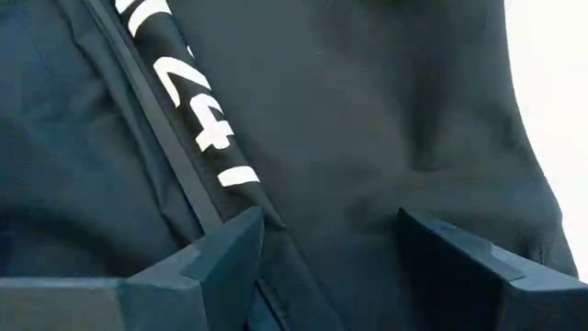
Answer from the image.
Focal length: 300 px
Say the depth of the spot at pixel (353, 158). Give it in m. 0.119 meters from the camera.
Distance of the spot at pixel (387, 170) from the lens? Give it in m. Roughly 0.118 meters from the viewpoint.
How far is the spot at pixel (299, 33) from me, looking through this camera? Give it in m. Maybe 0.129 meters.
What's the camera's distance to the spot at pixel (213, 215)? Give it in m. 0.110 meters.
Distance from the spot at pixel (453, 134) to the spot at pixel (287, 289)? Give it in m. Best guess: 0.086 meters.
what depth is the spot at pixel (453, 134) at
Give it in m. Approximately 0.116 meters.
